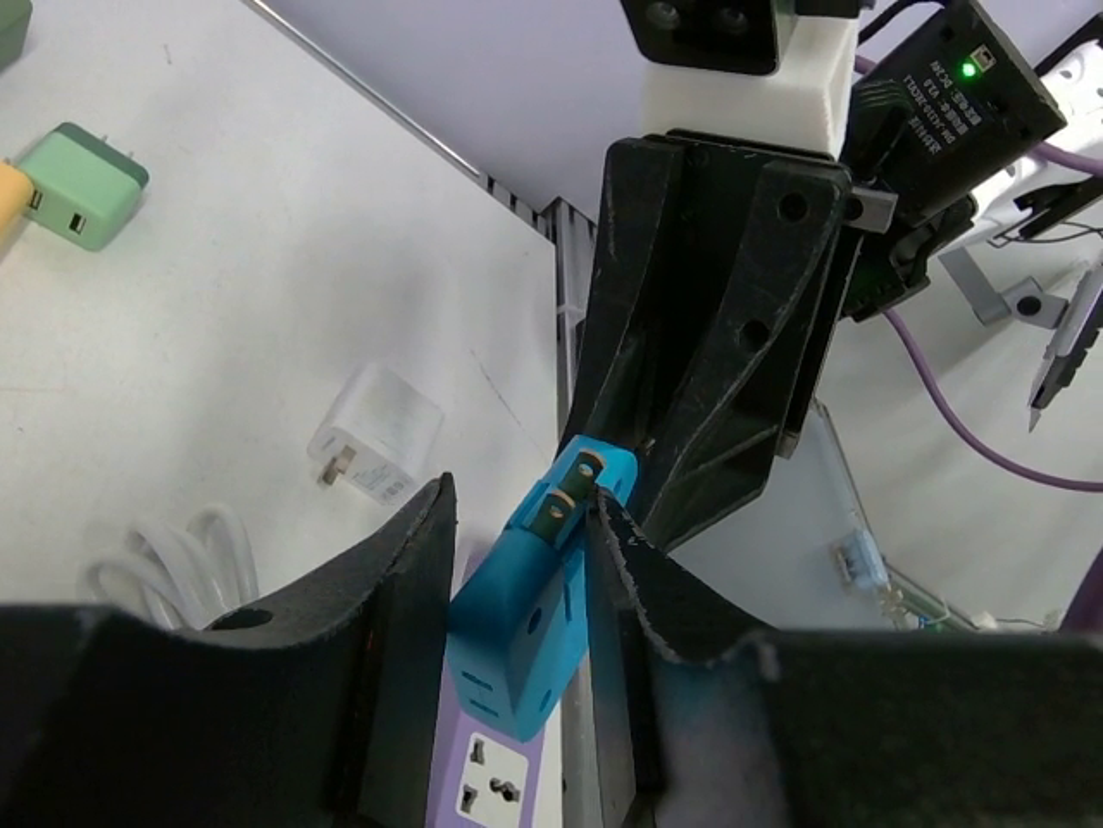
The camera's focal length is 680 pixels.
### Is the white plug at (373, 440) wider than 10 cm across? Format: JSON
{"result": false}

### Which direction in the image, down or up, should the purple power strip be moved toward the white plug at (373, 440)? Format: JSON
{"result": "up"}

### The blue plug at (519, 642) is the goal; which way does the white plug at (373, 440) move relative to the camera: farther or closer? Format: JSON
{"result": "closer"}

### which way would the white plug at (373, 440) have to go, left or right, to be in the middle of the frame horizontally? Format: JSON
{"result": "right"}

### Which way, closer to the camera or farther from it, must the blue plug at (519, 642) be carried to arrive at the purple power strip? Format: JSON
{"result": "farther"}

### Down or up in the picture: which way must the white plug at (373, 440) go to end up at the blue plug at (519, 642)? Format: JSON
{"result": "down"}

